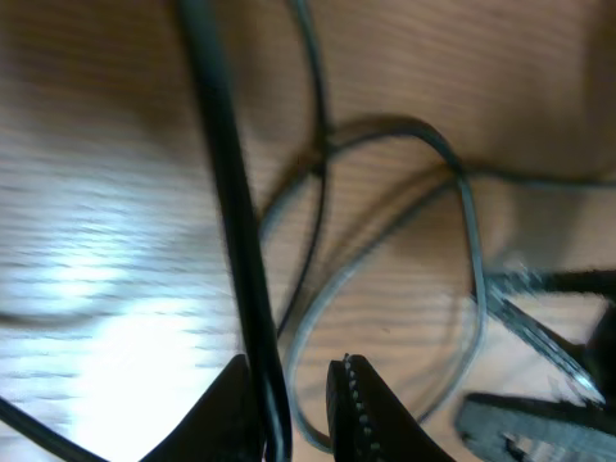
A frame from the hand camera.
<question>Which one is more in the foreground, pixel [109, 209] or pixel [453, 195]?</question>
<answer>Pixel [109, 209]</answer>
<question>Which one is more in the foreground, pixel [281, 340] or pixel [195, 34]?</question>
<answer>Pixel [195, 34]</answer>
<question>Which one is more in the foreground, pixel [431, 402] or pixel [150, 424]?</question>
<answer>Pixel [150, 424]</answer>
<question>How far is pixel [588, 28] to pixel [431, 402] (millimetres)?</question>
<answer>Roughly 210 millimetres</answer>
